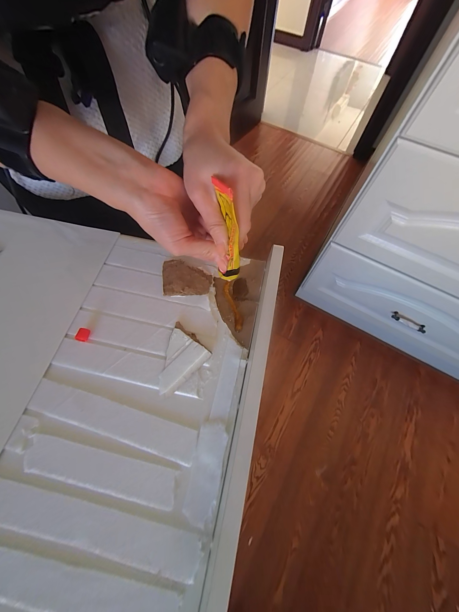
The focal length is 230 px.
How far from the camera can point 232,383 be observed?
23.3 centimetres

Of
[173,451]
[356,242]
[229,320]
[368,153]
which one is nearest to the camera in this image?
[173,451]

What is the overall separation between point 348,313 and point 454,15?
4.273 feet

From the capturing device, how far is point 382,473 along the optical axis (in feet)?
2.693

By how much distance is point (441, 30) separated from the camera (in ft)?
3.286

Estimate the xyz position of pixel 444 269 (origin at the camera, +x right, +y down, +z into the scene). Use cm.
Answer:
(58.1, -9.8, 61.6)

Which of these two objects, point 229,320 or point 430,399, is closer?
point 229,320

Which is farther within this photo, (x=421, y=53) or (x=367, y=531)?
(x=421, y=53)

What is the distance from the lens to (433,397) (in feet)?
3.068

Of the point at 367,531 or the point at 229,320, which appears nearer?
the point at 229,320

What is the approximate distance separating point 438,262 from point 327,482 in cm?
79.1

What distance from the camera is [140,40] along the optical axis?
0.906ft

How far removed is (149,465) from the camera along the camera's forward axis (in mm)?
203

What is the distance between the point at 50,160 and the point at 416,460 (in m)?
1.269

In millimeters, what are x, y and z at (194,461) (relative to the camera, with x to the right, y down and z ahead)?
(-32, 141, 206)

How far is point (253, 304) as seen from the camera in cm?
27.6

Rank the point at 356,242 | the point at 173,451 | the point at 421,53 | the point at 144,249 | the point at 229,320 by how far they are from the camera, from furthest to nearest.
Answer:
the point at 421,53
the point at 356,242
the point at 144,249
the point at 229,320
the point at 173,451

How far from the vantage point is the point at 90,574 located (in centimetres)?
17.6

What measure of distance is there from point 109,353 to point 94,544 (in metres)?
0.153

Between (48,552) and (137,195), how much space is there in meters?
0.296

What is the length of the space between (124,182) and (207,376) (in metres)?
0.196

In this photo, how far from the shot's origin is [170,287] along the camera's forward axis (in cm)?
26.9

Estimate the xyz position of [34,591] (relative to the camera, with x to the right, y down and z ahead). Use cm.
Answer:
(-14.5, 21.3, 17.0)
